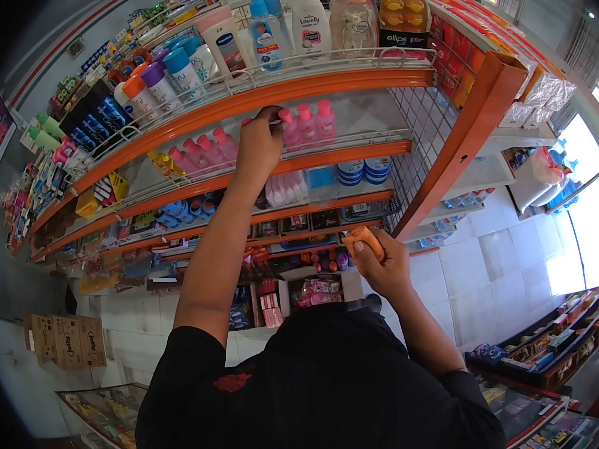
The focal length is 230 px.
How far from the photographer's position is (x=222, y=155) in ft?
1.556

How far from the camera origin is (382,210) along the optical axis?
0.900 m

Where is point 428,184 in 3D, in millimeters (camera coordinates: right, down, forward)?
(310, -99, 493)

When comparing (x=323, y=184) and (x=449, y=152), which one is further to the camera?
(x=323, y=184)

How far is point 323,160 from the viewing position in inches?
19.56

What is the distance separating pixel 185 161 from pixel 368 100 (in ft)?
1.541

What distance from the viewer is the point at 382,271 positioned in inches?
13.26

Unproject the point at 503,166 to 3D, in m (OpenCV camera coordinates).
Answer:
(0.681, -0.203, 0.531)

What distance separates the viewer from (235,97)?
320 millimetres

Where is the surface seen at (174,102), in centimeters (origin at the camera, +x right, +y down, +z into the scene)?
(-21.9, -20.8, 31.4)

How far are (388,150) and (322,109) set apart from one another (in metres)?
0.182

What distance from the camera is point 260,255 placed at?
3.959ft

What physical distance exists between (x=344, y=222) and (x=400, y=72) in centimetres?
66.1

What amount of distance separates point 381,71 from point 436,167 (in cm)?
25.1

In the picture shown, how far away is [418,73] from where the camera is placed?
281 mm

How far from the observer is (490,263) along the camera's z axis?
51.92 inches

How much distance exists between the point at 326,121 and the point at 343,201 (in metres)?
0.321

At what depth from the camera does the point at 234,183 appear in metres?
0.364

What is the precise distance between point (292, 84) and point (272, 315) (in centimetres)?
121.0
